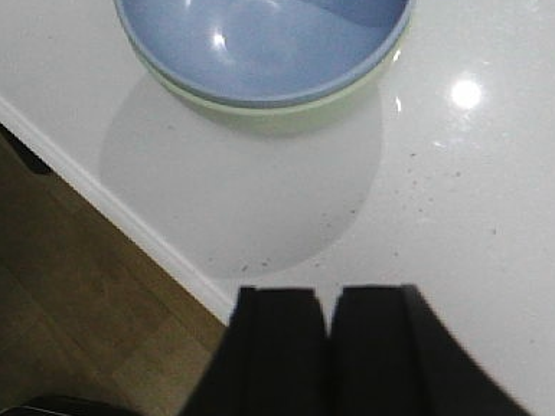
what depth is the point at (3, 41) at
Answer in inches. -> 15.3 inches.
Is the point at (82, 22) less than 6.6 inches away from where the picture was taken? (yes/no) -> No.
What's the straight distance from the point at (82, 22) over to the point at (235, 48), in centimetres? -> 9.5 centimetres.
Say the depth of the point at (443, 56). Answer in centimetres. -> 36.2 centimetres.
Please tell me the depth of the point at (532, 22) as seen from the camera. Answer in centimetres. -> 36.7 centimetres.
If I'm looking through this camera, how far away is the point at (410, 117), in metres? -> 0.350 metres.
